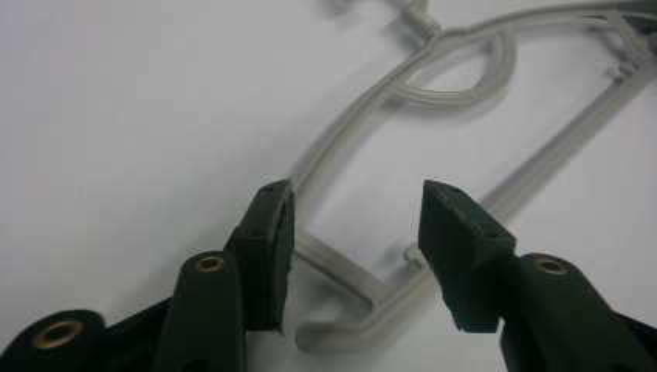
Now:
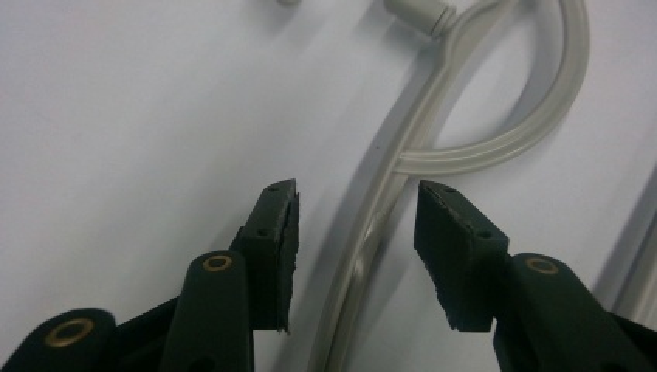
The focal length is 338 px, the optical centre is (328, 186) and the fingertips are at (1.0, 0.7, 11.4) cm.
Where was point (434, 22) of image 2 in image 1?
[426, 29]
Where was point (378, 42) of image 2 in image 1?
[392, 41]
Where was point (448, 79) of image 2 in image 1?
[425, 57]
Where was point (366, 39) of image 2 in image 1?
[385, 37]
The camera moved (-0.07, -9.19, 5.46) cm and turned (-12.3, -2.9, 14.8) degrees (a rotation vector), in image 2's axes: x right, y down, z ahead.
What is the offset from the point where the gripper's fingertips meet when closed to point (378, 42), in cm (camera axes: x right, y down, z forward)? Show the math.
Match in image 1: (392, 41)
Lens distortion: small
Corrected for the turn = (392, 41) rotated by (12.3, 2.9, -14.8) degrees = (364, -73)
Disparity in y = -73 - 42 = -115 px
Pixels from centre = -73 - 186 = -259 px
Depth = (focal length × move down - pixels from centre × move ahead) / disparity = (338 × (-9.19) - (-259) × 5.46) / (-115) = (-3106.22 - (-1414.14)) / (-115) = -1692.08 / (-115) = 14.7 cm
Right of the camera = (x - centre x) × depth / focal length = (378 - 328) × 14.7 / 338 = 2.2 cm
Down from the camera = (y - centre y) × depth / focal length = (42 - 186) × 14.7 / 338 = -6.3 cm
Offset = (right, down, depth) - fingertips = (2.2, -6.3, 14.7) - (1.0, 0.7, 11.4) = (1.2, -7.0, 3.3) cm
If I closed now, would that point be between the fingertips? no
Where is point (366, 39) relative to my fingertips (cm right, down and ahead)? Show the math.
Match in image 1: (385, 37)
Lens distortion: small
Corrected for the turn = (385, 37) rotated by (12.3, 2.9, -14.8) degrees = (355, -75)
Disparity in y = -75 - 39 = -114 px
Pixels from centre = -75 - 186 = -261 px
Depth = (focal length × move down - pixels from centre × move ahead) / disparity = (338 × (-9.19) - (-261) × 5.46) / (-114) = (-3106.22 - (-1425.06)) / (-114) = -1681.16 / (-114) = 14.7 cm
Right of the camera = (x - centre x) × depth / focal length = (366 - 328) × 14.7 / 338 = 1.7 cm
Down from the camera = (y - centre y) × depth / focal length = (39 - 186) × 14.7 / 338 = -6.4 cm
Offset = (right, down, depth) - fingertips = (1.7, -6.4, 14.7) - (1.0, 0.7, 11.4) = (0.7, -7.1, 3.3) cm
If I closed now, would that point be between the fingertips? no
